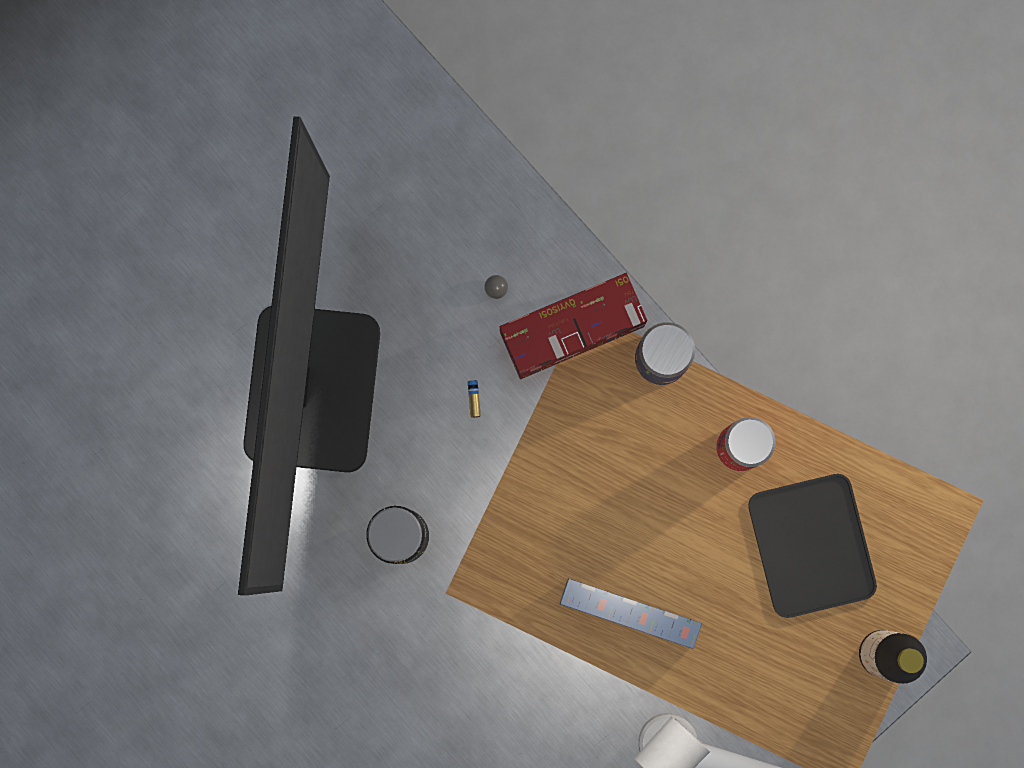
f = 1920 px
What's the as-the-crow-flies distance from the ball at [496, 286] to the spot at pixel [282, 578]? (Unit: feet) Digits only. 1.6
what is distance of the spot at pixel [282, 578] to the camera
(Unit: feet) Digits only. 8.2
How far away does the can at [664, 353] sit from the point where this was shot? (Unit: feet) Digits only. 8.3
